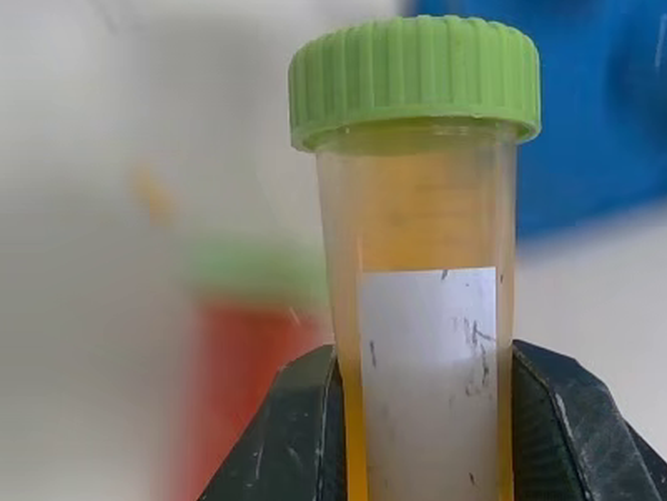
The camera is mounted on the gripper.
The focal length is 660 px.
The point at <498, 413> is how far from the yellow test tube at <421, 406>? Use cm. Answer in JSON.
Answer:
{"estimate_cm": 1.1}
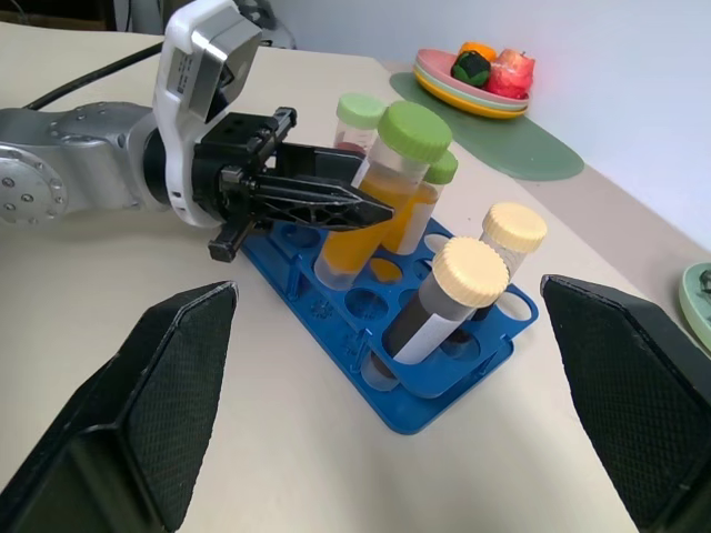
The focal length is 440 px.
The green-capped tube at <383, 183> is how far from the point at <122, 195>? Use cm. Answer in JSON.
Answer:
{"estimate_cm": 15.2}
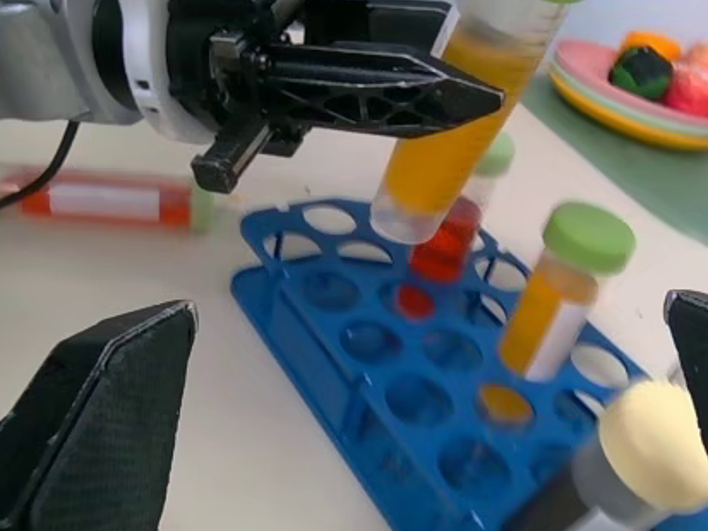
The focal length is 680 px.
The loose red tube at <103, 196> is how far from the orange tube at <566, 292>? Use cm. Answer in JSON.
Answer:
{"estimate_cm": 24.3}
